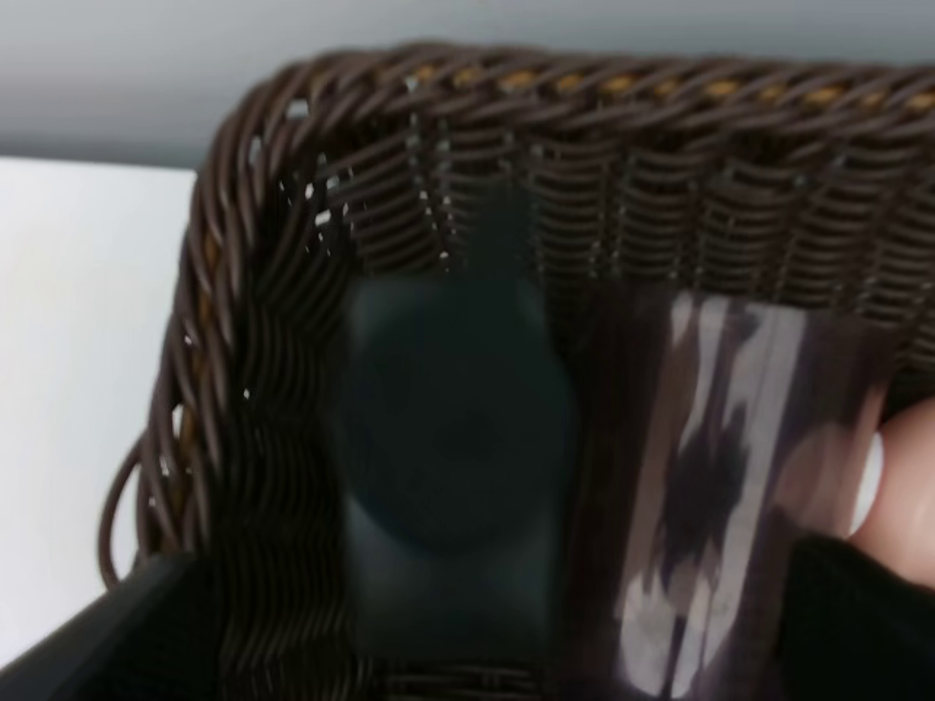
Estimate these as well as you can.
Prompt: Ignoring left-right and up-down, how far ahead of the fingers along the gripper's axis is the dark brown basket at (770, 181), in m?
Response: 0.119 m

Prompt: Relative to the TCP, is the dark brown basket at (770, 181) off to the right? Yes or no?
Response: Yes

